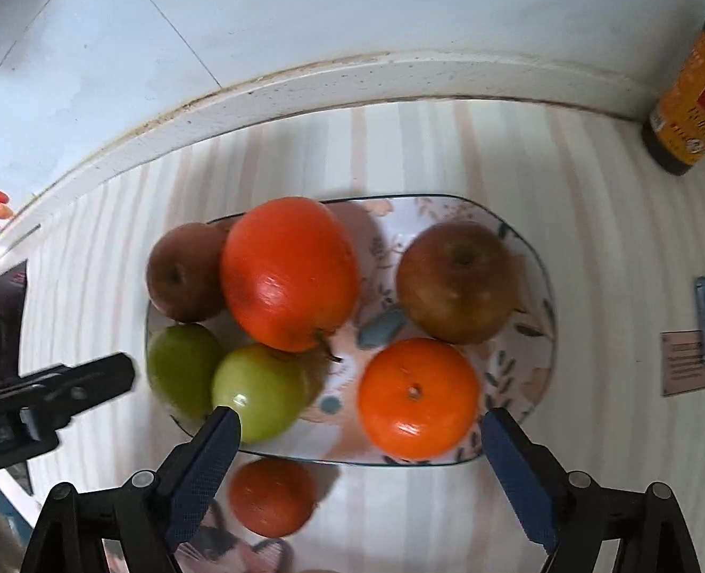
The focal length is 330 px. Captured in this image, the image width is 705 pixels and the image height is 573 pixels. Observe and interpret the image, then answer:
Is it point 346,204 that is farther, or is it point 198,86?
point 198,86

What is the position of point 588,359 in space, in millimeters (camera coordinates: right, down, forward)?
(155, 44, 171)

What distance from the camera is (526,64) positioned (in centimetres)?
19.0

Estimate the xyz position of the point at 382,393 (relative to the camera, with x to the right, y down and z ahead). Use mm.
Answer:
(14, 49, 144)

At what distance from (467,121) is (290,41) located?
0.151 m

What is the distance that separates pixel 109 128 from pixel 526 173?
391 mm

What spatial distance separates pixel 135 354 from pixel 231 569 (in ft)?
0.672

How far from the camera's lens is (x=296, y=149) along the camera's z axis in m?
0.253

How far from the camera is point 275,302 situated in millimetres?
147

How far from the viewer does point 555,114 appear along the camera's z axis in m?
0.216

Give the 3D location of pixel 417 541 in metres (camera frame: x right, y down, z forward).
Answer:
(0.042, 0.166, 0.165)

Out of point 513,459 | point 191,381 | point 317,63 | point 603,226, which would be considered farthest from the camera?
point 317,63

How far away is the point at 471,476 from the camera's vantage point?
0.170 m

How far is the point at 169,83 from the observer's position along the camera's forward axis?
216 millimetres

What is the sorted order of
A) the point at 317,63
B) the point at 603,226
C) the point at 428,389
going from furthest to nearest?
1. the point at 317,63
2. the point at 603,226
3. the point at 428,389

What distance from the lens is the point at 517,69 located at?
0.197 metres

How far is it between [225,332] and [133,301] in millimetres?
122

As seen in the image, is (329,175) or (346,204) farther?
(329,175)

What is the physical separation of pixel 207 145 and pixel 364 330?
0.780ft

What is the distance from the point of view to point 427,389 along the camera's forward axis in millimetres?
137

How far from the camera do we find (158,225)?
270 millimetres

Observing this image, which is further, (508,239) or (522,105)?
(522,105)

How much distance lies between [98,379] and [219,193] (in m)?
0.198
